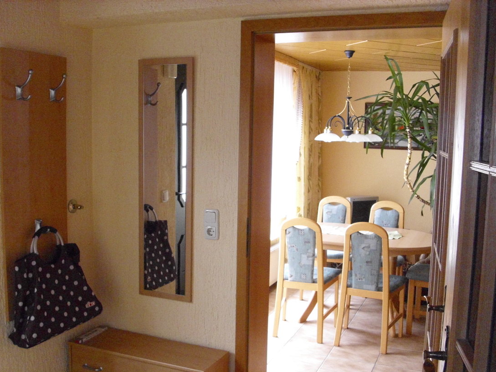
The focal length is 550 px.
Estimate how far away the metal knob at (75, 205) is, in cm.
278.3
